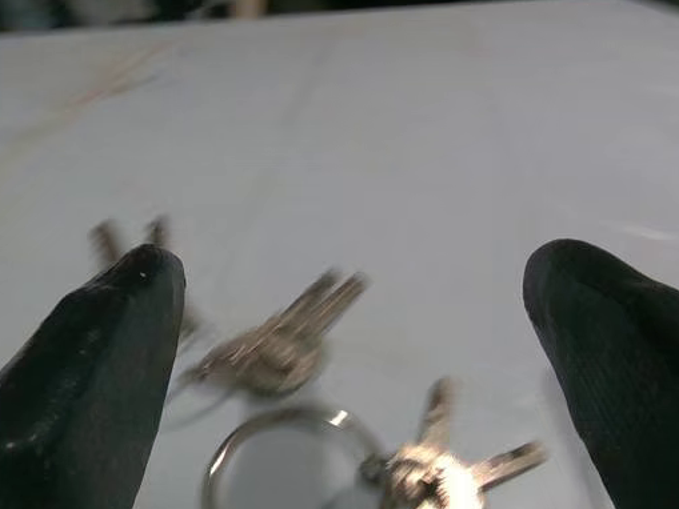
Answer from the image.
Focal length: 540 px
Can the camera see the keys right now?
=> yes
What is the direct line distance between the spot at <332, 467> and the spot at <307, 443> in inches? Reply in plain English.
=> It comes to 0.4 inches.
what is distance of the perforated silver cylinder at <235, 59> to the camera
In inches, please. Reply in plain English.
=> This photo doesn't show any perforated silver cylinder.
